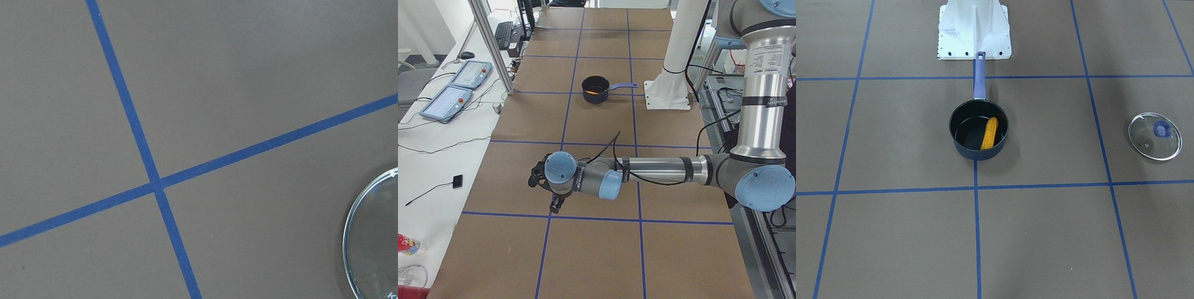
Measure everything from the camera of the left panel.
**I'd like the distance from the camera to the spot at (316, 183).
A: 257.5 cm
B: 133.9 cm
C: 69.6 cm
D: 36.2 cm**
D

**Give the depth of the spot at (101, 83) relative to the camera.
A: 172.9 cm
B: 79.4 cm
C: 36.4 cm
D: 16.7 cm**
C

**How far does the spot at (104, 121) sit from the spot at (316, 183)?
A: 13.7 cm
B: 22.4 cm
C: 8.4 cm**
B

**What distance separates the spot at (158, 269) from the camera?
A: 34.4 cm
B: 16.3 cm
C: 7.7 cm
D: 3.7 cm**
A

**What depth does the camera see the spot at (86, 122) at?
A: 35.9 cm
B: 60.1 cm**
A

**Give the 3D distance separating the spot at (128, 273) and the spot at (158, 269).
A: 2.9 cm
B: 1.5 cm**
A

**Does the spot at (39, 17) fall at a range of less than 60 cm from the camera?
A: No
B: Yes**
B

**So how far away from us is the spot at (104, 121) in this picture?
A: 36.0 cm
B: 73.2 cm**
A

